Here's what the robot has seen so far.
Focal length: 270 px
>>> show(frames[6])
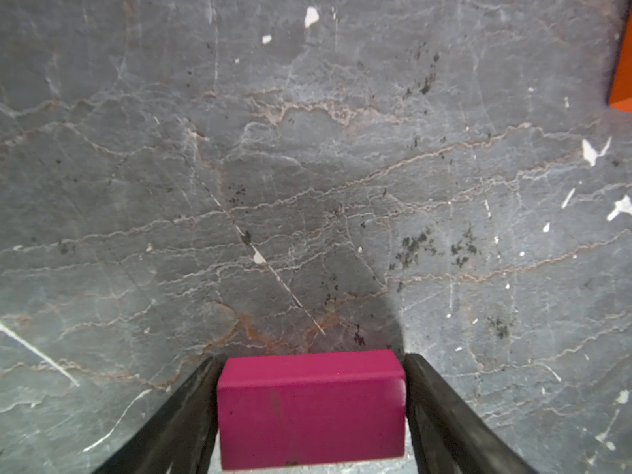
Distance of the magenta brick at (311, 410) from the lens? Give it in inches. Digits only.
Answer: 3.4
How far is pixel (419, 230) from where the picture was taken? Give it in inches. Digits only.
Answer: 3.8
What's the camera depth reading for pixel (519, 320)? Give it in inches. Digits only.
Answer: 4.1
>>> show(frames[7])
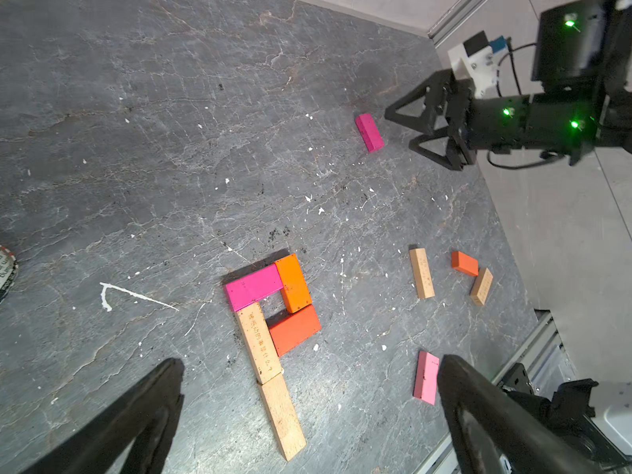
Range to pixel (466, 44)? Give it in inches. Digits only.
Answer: 13.5
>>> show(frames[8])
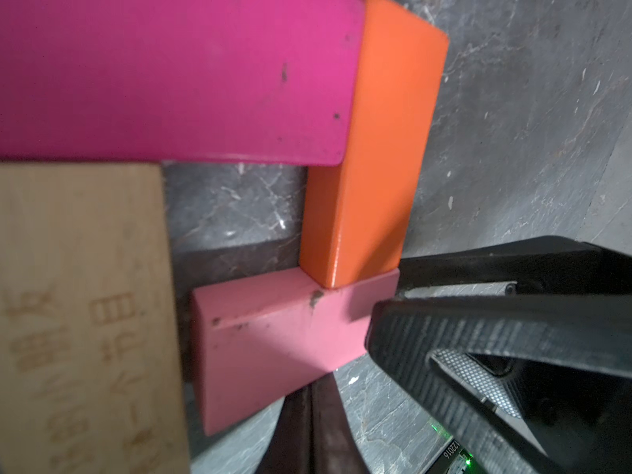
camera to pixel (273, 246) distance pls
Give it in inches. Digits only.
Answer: 2.7
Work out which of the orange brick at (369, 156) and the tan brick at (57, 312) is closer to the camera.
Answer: tan brick
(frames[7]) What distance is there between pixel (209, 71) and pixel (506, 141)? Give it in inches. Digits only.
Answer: 14.5
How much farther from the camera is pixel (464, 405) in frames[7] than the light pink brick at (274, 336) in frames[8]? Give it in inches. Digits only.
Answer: 0.9
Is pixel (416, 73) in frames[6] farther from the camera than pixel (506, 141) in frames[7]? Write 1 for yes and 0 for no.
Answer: 0
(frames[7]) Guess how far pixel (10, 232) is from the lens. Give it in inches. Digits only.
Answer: 8.3
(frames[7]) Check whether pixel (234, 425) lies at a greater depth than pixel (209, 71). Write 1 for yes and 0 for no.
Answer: 0
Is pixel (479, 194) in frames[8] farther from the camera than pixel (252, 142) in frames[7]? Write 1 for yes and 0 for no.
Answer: 0
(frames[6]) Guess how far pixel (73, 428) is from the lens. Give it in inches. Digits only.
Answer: 3.8
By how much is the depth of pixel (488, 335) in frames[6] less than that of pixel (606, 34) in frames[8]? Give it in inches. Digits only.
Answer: 2.6
